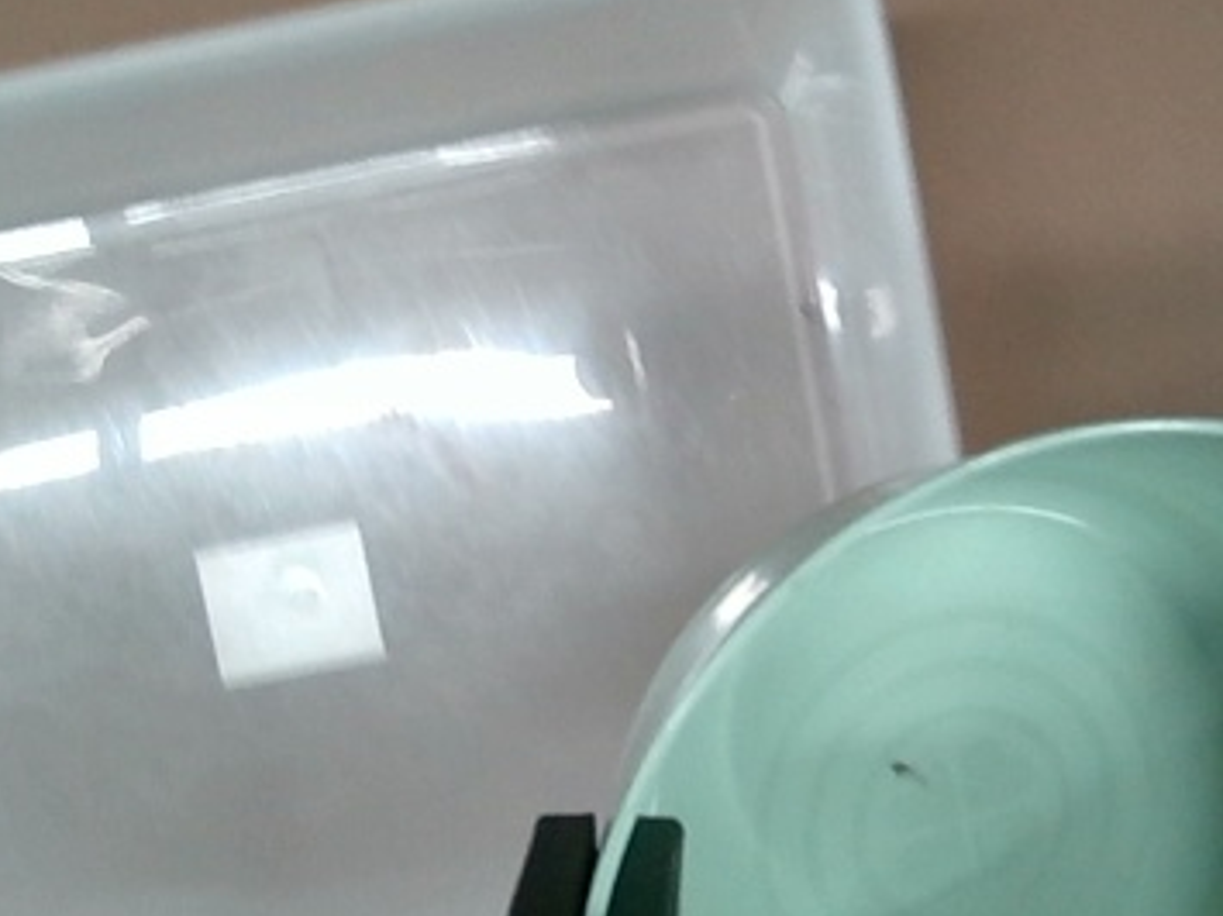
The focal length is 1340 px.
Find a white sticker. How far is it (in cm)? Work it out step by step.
Pixel: (287, 597)
Opposite edges: (210, 620), (373, 589)
Size in pixels = sqrt((373 - 210)^2 + (620 - 589)^2) = 166 px
True size ≈ 4.5 cm
Distance from the camera = focal length * true size / size in pixels = 1340 * 4.5 / 166 = 36.3 cm
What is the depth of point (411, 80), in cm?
29.2
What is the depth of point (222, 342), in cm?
35.2
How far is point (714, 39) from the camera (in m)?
0.302
